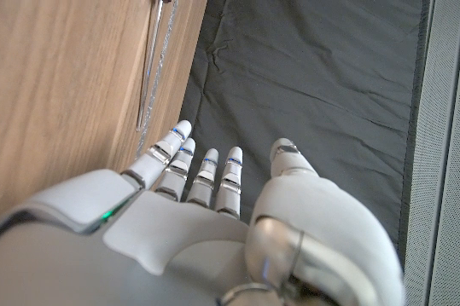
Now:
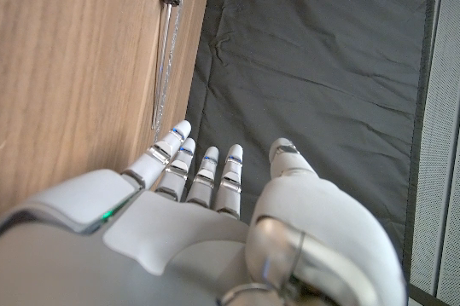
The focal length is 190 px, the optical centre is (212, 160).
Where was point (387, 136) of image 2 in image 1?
[381, 153]
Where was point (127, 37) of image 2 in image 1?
[106, 26]
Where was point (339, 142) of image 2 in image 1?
[333, 156]
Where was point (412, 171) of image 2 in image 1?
[405, 189]
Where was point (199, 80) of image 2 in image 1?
[194, 85]
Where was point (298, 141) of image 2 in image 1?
hidden
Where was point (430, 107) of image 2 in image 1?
[421, 127]
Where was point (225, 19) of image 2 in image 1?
[223, 27]
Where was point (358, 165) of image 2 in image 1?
[352, 181]
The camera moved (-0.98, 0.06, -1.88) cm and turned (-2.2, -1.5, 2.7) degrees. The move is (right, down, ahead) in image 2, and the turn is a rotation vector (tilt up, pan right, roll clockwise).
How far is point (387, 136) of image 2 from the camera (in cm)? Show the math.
Match in image 1: (381, 153)
Lens distortion: small
With the camera's turn undone = (381, 153) rotated by (2.2, 1.5, -2.7) degrees = (390, 137)
Parallax in x = 390 - 387 = 3 px, too small to triangulate
Depth ~ 65.4 cm
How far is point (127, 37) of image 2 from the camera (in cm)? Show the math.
Match in image 1: (106, 26)
Lens distortion: small, but non-square pixels can throw off triangulation
Depth ~ 17.0 cm
